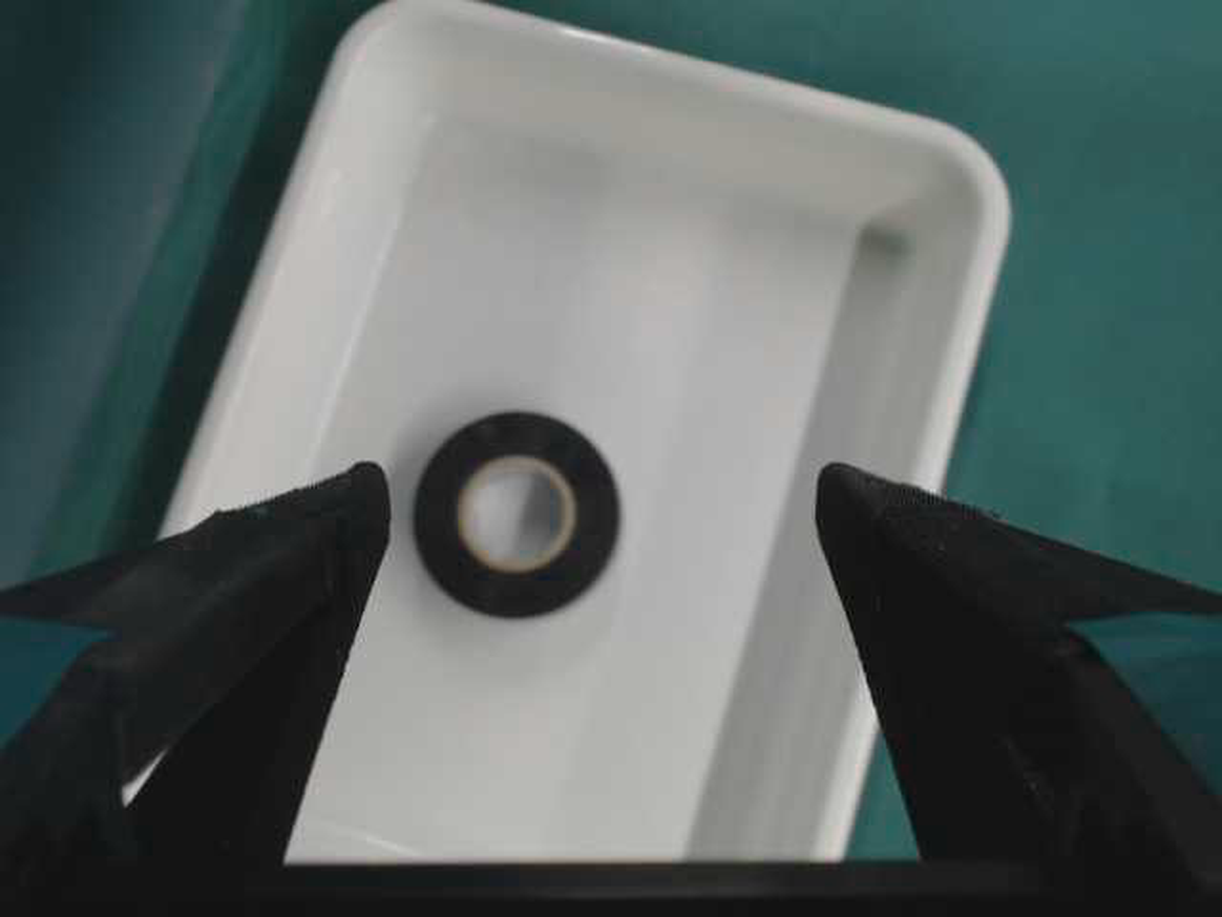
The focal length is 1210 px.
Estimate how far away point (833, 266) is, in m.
0.422
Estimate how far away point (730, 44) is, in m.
0.437
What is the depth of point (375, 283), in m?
0.427
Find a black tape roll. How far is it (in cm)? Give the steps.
Position in the image: (493, 591)
Opposite edges: (516, 413), (516, 616)
Size in the image = 616 - 413 = 203 px
Physical size ≈ 6.5 cm
Depth = focal length · physical size / size in the image = 1210 · 6.5 / 203 = 38.7 cm
